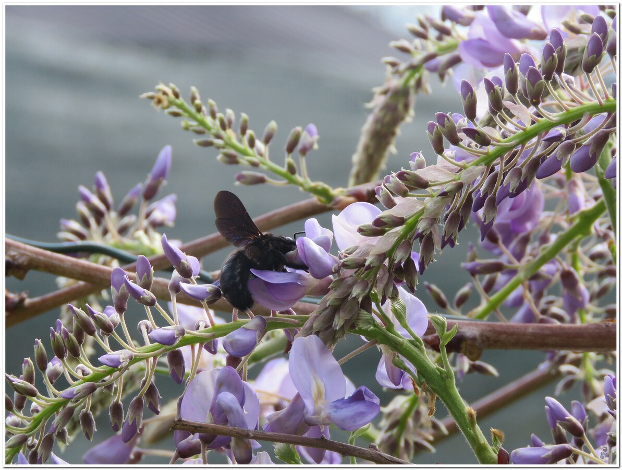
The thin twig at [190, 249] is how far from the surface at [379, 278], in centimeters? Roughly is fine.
approx 12cm
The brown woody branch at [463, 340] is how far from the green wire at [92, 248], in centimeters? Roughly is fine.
approx 11cm
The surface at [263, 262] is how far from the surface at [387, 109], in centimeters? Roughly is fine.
approx 11cm
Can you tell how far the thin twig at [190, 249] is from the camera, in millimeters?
Estimated at 275mm.
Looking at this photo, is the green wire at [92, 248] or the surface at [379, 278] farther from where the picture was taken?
Probably the green wire at [92, 248].
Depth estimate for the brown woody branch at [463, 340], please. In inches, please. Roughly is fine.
I'd estimate 9in.
